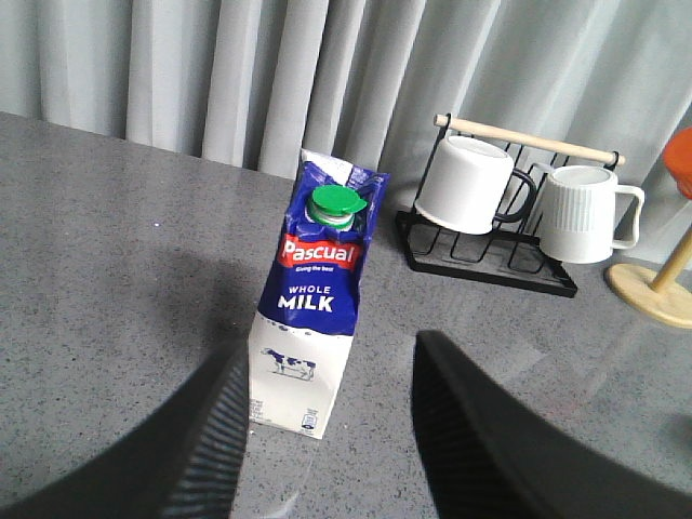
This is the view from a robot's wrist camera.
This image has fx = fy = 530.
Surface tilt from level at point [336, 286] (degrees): 75
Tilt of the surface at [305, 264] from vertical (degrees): 6
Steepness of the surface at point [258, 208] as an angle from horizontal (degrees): 0
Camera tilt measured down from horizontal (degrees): 33
